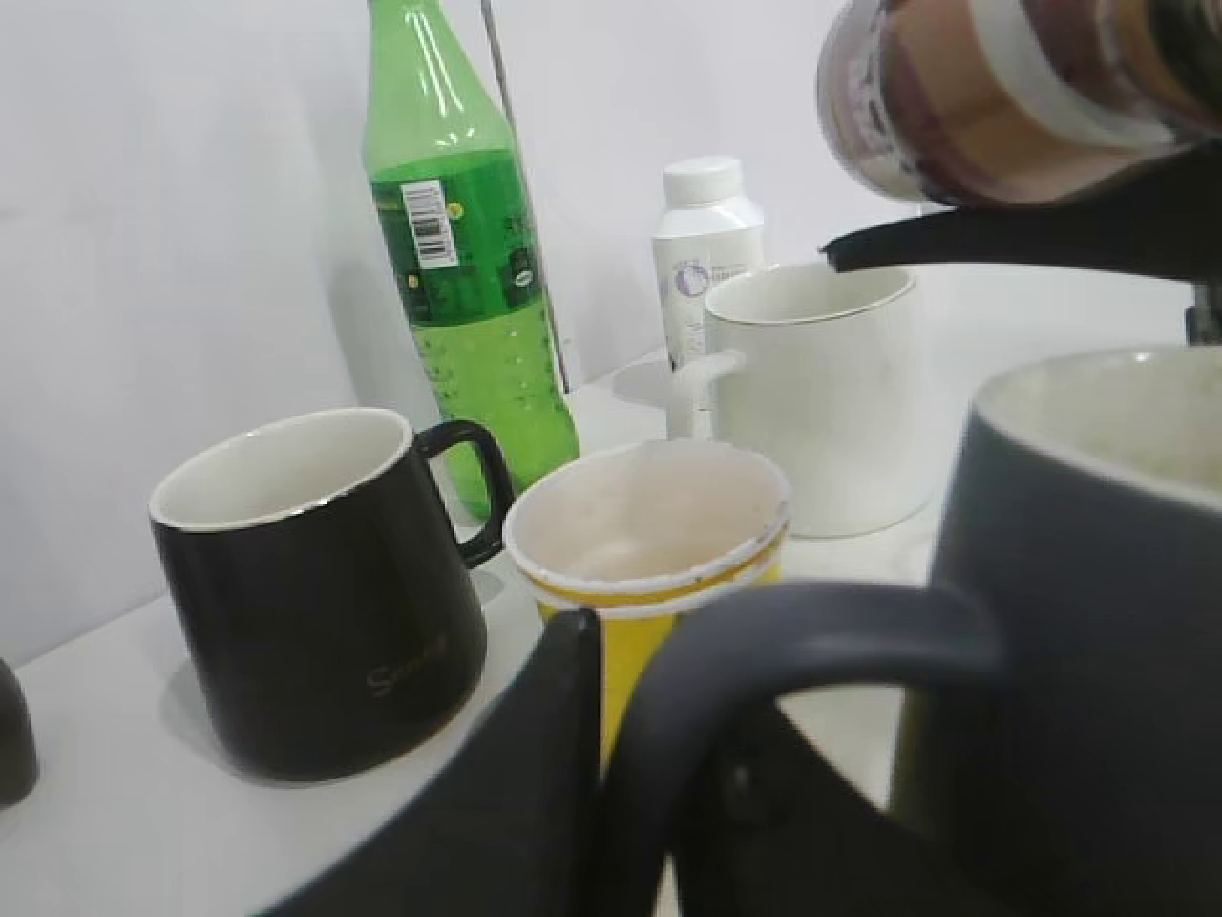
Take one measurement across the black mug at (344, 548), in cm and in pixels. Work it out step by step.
Actual size ≈ 11.8 cm
Edge pixels: (303, 416), (406, 748)
Size in the image = √((406 − 303)² + (748 − 416)²) = 348 px
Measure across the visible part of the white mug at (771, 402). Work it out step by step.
Actual size ≈ 9.8 cm
Edge pixels: (669, 408), (925, 394)
Size in the image = √((925 − 669)² + (408 − 394)²) = 256 px
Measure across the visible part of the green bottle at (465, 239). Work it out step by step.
Actual size ≈ 6.0 cm
Edge pixels: (389, 259), (532, 223)
Size in the image = √((532 − 389)² + (259 − 223)²) = 147 px
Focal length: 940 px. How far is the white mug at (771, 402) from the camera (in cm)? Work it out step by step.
Depth = focal length × actual size ÷ size in the image = 940 × 9.8 ÷ 256 = 36.0 cm
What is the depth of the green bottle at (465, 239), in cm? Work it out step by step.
Depth = focal length × actual size ÷ size in the image = 940 × 6.0 ÷ 147 = 38.4 cm
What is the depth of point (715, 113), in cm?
61.6
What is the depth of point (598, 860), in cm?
8.8
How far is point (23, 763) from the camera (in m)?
0.30
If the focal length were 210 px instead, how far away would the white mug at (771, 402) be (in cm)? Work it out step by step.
Depth = focal length × actual size ÷ size in the image = 210 × 9.8 ÷ 256 = 8.0 cm
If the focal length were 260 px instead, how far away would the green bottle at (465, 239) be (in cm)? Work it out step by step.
Depth = focal length × actual size ÷ size in the image = 260 × 6.0 ÷ 147 = 10.6 cm
